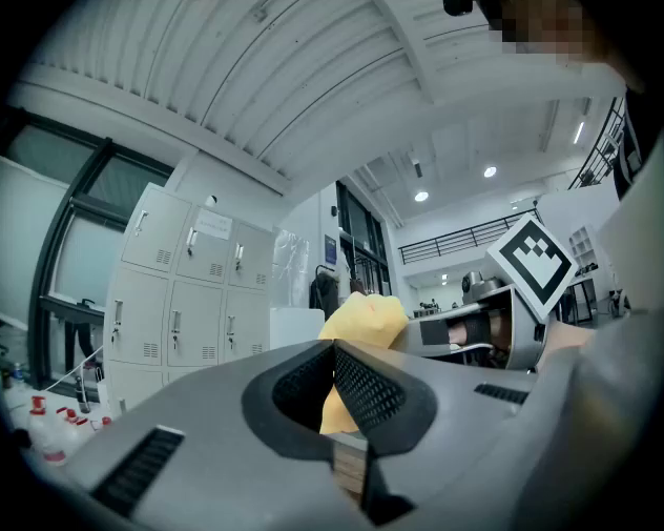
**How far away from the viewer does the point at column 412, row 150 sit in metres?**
3.69 m

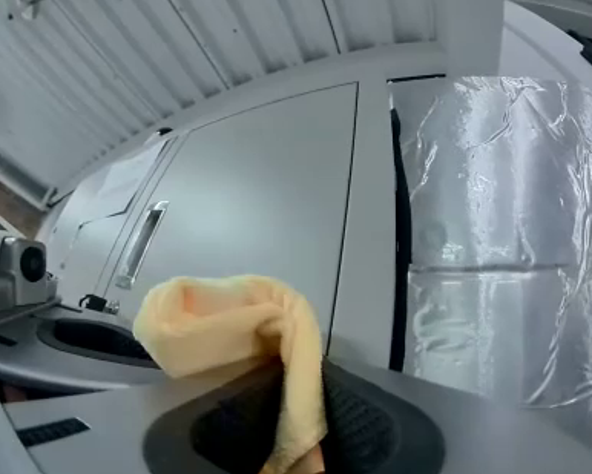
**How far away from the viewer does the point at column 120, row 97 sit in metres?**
1.47 m

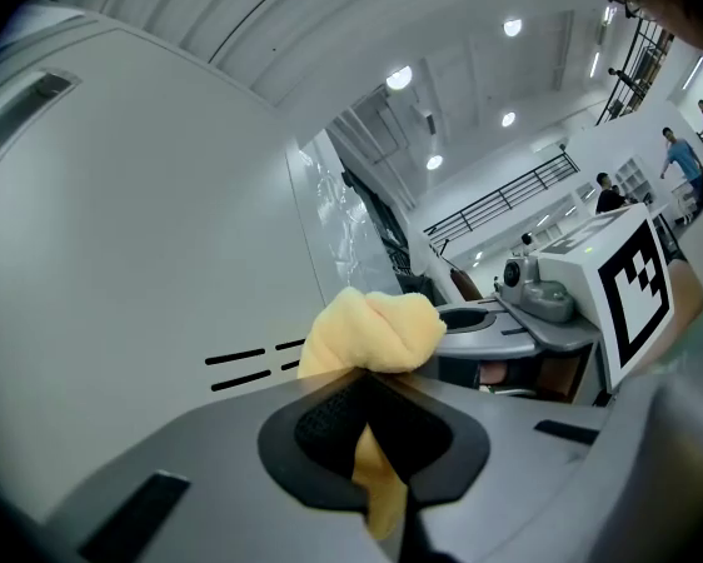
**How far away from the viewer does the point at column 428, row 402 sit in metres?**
0.06 m

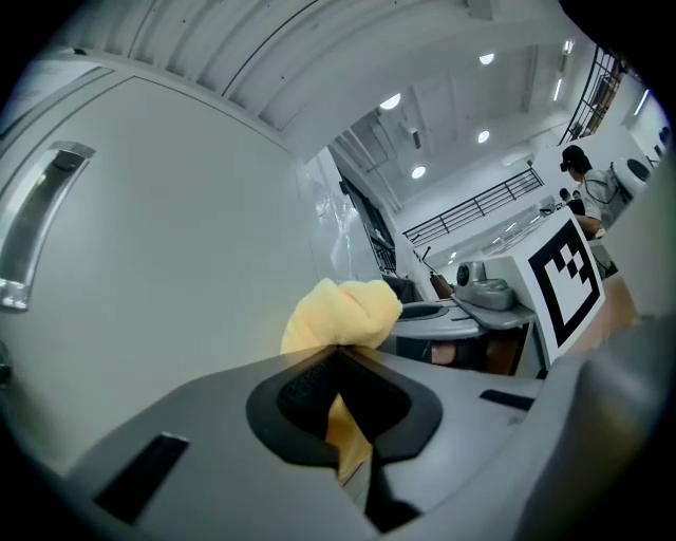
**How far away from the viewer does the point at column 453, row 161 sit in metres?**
4.43 m

